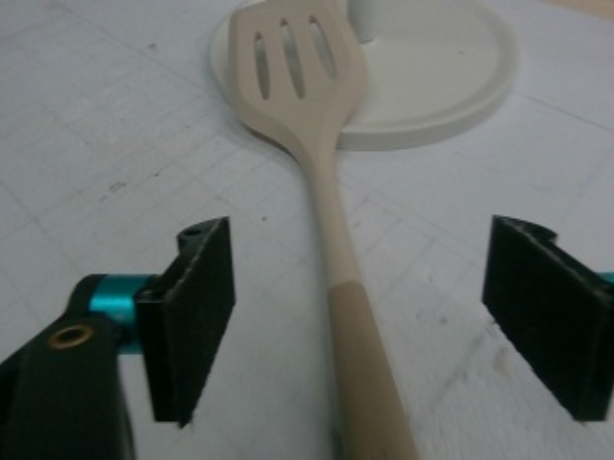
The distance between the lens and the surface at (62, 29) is 335 mm.
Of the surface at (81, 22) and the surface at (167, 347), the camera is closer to the surface at (167, 347).
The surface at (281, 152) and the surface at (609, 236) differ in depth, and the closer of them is the surface at (609, 236).
